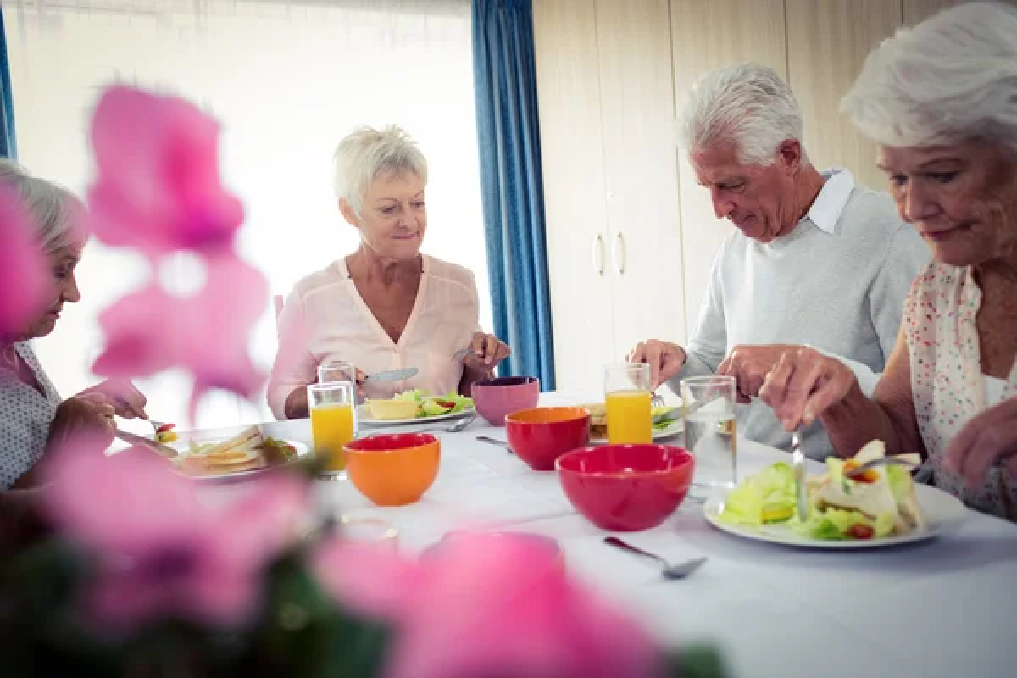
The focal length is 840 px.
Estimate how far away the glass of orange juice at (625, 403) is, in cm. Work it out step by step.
Edges: (626, 362), (629, 444)
True size ≈ 13.2 cm
Size in pixels = √((629 − 626)² + (444 − 362)²) = 82 px
Depth = focal length × true size ÷ size in pixels = 840 × 13.2 ÷ 82 = 135.2 cm
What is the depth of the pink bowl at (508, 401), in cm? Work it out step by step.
Edges: (472, 398), (539, 398)
True size ≈ 13.4 cm
Size in pixels = 539 − 472 = 67 px
Depth = focal length × true size ÷ size in pixels = 840 × 13.4 ÷ 67 = 168.0 cm
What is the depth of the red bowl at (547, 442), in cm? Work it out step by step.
Edges: (506, 437), (589, 437)
True size ≈ 12.9 cm
Size in pixels = 589 − 506 = 83 px
Depth = focal length × true size ÷ size in pixels = 840 × 12.9 ÷ 83 = 130.6 cm
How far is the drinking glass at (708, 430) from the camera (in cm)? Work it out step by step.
Edges: (696, 376), (704, 499)
True size ≈ 17.1 cm
Size in pixels = √((704 − 696)² + (499 − 376)²) = 123 px
Depth = focal length × true size ÷ size in pixels = 840 × 17.1 ÷ 123 = 116.8 cm
